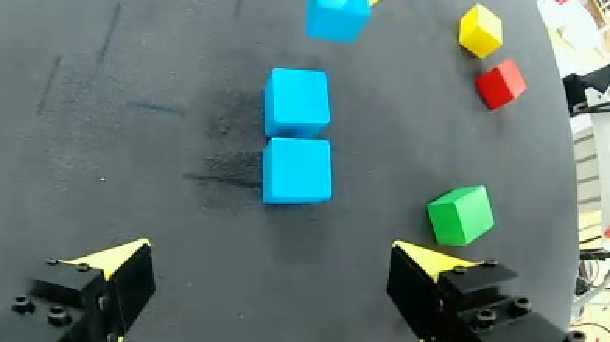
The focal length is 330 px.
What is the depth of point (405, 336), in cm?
16.8
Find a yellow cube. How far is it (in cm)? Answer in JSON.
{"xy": [481, 33], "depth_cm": 22.5}
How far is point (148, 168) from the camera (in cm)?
17.5
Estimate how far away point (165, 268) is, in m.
0.160
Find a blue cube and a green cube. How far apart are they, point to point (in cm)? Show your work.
Blue cube: pixel (294, 162), depth ≈ 16.1 cm
Green cube: pixel (461, 213), depth ≈ 16.8 cm
Difference in the image plane ≈ 10.9 cm
Depth difference = 16.8 - 16.1 = 0.7 cm
Total distance = sqrt(difference in the image plane^2 + depth difference^2) = sqrt(10.9^2 + 0.7^2) = 10.9 cm
